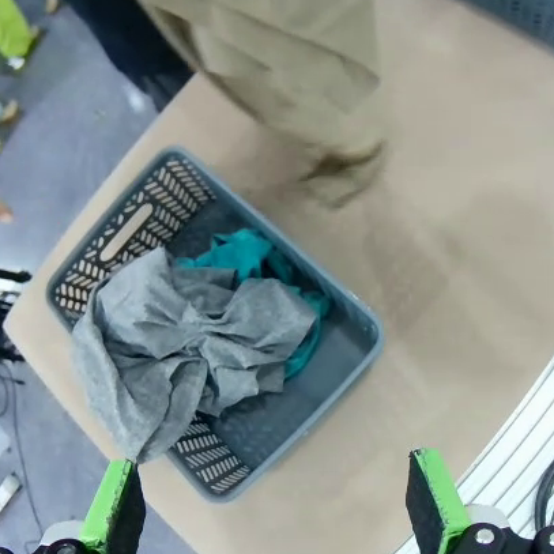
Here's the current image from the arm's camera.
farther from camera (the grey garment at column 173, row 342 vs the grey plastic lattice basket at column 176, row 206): the grey plastic lattice basket
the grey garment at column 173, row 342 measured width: 21.6 centimeters
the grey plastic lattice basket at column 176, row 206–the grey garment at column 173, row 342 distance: 19.5 centimeters
